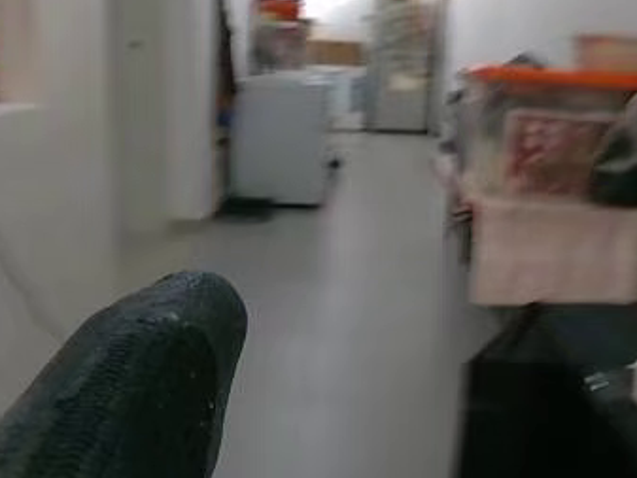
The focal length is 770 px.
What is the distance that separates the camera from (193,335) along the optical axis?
0.09 m

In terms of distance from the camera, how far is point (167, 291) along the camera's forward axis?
9.1cm

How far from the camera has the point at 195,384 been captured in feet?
0.28

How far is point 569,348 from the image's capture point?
0.86m

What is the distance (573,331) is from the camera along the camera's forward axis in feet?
2.90
